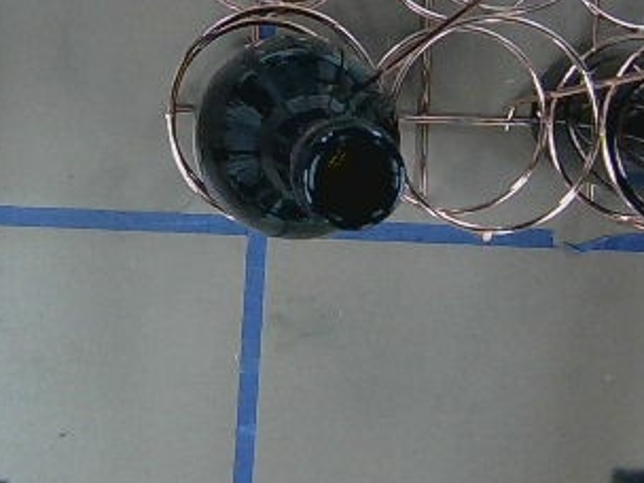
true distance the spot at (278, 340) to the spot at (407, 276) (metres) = 0.07
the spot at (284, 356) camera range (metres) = 0.51
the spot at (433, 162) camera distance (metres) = 0.50
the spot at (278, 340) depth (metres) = 0.50
